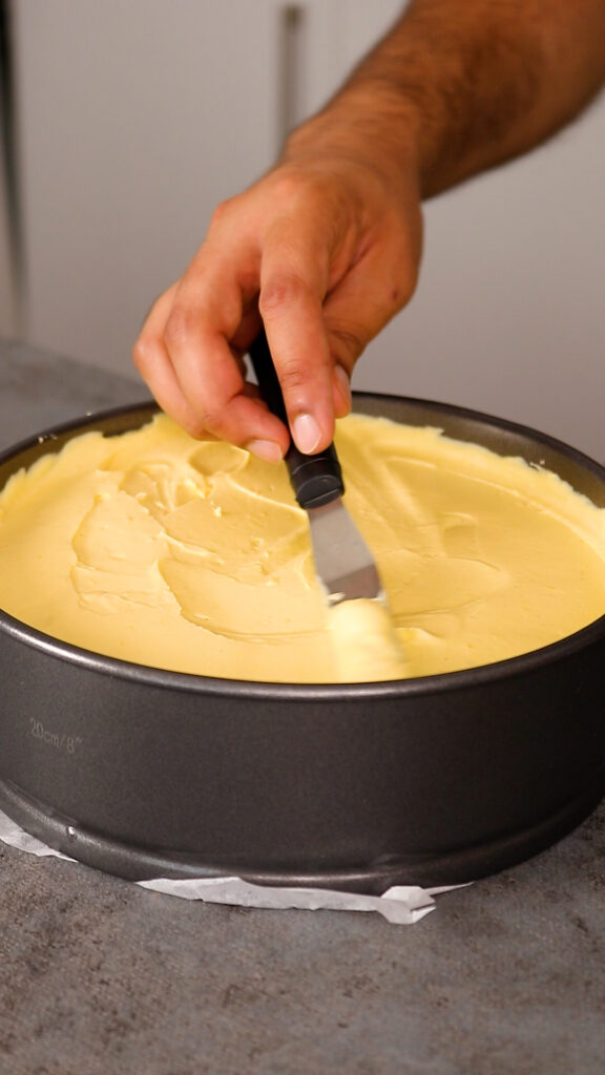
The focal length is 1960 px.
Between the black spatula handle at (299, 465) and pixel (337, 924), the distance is 6.1 inches.
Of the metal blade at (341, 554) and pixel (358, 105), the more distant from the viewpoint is pixel (358, 105).
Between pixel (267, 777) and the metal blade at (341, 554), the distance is 3.7 inches.
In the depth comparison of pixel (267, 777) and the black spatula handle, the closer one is pixel (267, 777).
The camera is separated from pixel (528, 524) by 26.9 inches.
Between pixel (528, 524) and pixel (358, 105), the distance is 8.8 inches.
